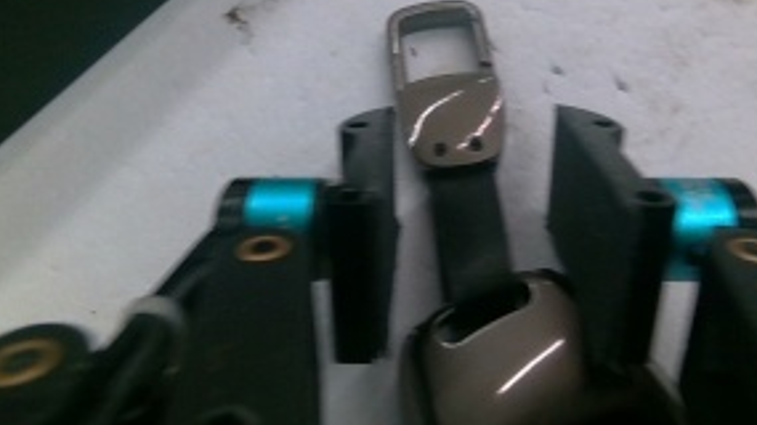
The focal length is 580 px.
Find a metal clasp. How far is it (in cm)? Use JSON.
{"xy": [450, 104], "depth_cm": 10.4}
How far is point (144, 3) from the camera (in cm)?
13.1
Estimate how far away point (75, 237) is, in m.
0.11
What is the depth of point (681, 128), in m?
0.12
